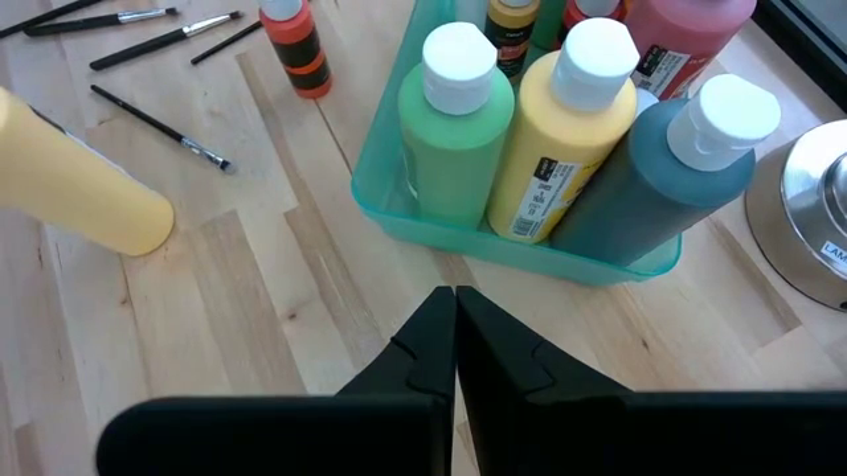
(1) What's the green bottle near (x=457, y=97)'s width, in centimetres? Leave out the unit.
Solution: 4.6
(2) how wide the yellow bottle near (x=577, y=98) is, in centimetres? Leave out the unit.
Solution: 4.5
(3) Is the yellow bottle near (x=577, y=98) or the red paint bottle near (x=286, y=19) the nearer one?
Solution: yellow bottle
